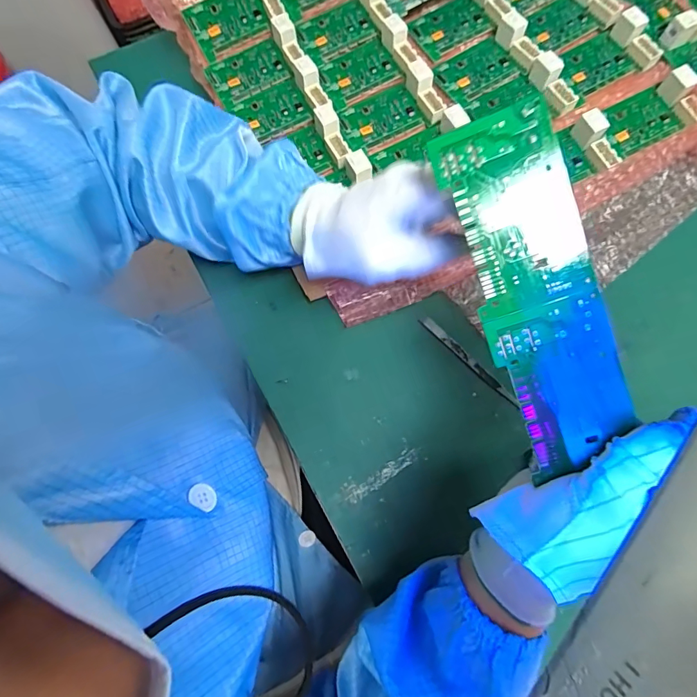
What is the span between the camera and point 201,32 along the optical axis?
42.6 cm

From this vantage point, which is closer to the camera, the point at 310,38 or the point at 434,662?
the point at 434,662

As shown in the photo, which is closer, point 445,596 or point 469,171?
point 469,171

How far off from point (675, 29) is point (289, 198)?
1.358 ft

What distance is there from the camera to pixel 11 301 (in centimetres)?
22.0

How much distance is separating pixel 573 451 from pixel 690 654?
135 mm

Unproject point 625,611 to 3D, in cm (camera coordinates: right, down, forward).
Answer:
(7.6, 7.2, 11.6)

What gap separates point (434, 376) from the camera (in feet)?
1.20

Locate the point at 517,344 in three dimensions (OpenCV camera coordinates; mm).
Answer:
(91, -2, 228)

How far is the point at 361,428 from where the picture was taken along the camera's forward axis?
359 millimetres

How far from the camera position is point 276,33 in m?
0.41

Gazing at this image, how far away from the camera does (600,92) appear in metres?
0.41

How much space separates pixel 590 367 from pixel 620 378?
0.02 meters

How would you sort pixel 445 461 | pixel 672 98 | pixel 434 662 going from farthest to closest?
pixel 672 98, pixel 445 461, pixel 434 662

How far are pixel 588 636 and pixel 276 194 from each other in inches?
11.15

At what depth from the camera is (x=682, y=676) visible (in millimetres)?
103

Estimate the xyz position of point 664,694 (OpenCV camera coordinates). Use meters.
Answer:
(0.078, 0.085, 0.104)

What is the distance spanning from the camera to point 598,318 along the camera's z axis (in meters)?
0.22

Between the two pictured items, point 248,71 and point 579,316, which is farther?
point 248,71

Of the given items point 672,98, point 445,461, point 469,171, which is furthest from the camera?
point 672,98

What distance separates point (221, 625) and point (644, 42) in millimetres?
604

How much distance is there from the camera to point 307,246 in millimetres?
291

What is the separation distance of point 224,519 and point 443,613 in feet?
0.50
